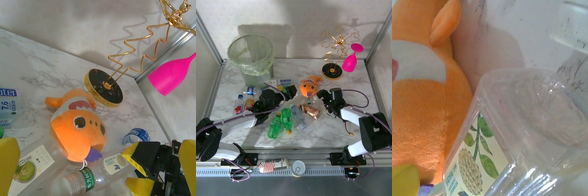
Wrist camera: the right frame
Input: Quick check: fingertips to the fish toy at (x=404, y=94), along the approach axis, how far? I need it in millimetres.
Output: 45 millimeters
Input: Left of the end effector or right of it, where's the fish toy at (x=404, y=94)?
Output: left
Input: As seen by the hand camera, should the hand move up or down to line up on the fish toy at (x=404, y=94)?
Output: up
